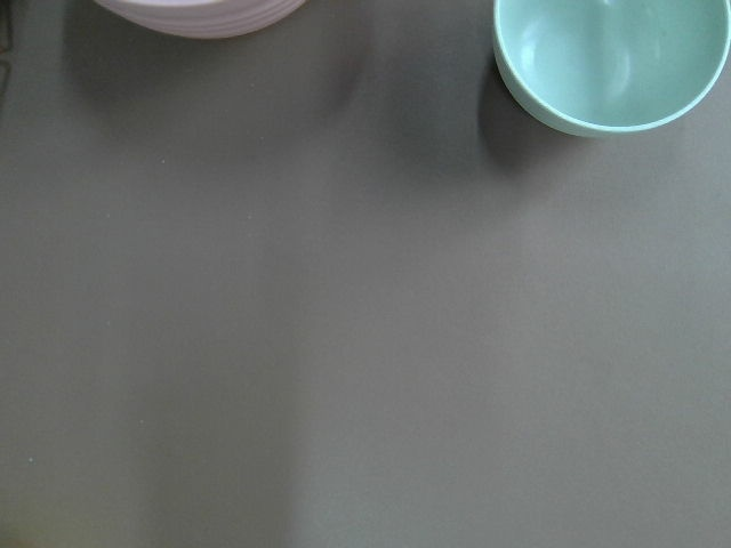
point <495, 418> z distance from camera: 331 mm.
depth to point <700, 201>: 342 mm.
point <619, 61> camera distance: 340 mm.
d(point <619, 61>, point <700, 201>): 105 mm.
